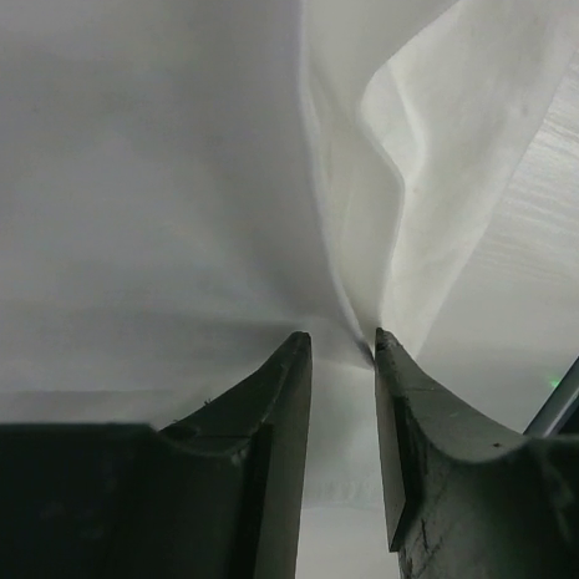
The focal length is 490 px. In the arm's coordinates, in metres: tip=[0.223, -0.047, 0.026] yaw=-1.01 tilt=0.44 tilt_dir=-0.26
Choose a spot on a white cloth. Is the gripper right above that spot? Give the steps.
White cloth: pixel (189, 171)
Going straight down, the gripper lands at: (329, 320)
Gap right in the image ≈ -0.035 m
Gap up in the image ≈ 0.056 m
Image right, in the arm's axes = (cos(yaw), sin(yaw)) = (cos(-1.01), sin(-1.01)) = (0.532, -0.847)
Image up, in the arm's axes = (-sin(yaw), cos(yaw)) = (0.847, 0.532)
Move = gap right · image right + gap up · image up = -0.035 · (0.532, -0.847) + 0.056 · (0.847, 0.532) = (0.029, 0.059) m
New position = tip + move = (0.223, -0.047) + (0.029, 0.059) = (0.252, 0.012) m
Distance to move = √(0.029² + 0.059²) = 0.066 m
Lined up (within 0.02 m)? 0.066 ≥ 0.02, so no
